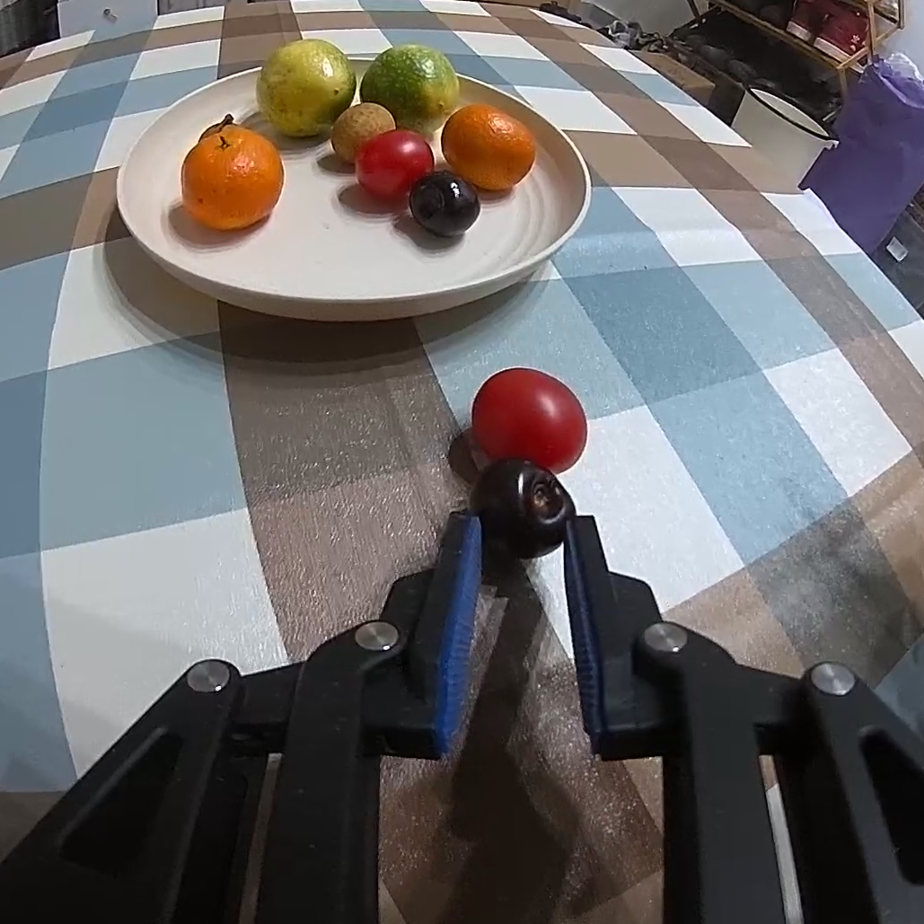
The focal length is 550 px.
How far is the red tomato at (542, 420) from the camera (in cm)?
16.8
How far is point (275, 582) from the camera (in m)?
0.14
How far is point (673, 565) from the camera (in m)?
0.17
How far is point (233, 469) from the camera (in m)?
0.15
